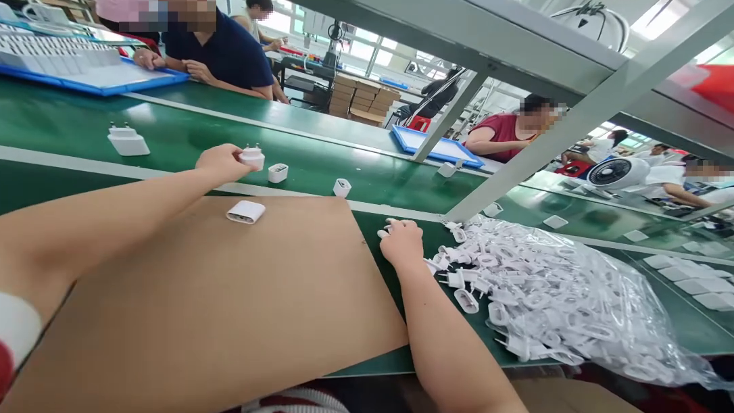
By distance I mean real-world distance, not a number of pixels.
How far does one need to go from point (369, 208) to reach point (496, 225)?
347mm

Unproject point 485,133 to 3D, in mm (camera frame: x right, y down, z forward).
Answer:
(721, -589, 1310)

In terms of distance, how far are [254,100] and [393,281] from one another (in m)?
1.197

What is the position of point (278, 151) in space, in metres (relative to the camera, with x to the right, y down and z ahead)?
(-0.287, -0.236, 0.675)

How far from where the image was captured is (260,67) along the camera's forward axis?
3.273 ft

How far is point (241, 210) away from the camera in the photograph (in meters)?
0.368

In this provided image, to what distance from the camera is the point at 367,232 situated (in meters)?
0.456

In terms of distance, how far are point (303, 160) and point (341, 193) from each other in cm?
23.0

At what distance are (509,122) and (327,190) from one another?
1.270 metres

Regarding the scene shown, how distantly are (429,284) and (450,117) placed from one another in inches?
30.04

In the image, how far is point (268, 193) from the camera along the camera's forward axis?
444 millimetres

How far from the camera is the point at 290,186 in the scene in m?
0.529

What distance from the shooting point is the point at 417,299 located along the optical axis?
305 mm

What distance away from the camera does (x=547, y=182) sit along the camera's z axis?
1440 millimetres

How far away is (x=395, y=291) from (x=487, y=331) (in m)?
0.184

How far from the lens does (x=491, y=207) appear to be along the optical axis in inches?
27.51

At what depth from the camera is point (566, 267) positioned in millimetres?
464

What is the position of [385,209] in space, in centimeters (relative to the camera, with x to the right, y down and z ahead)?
(4.6, 1.1, 54.2)
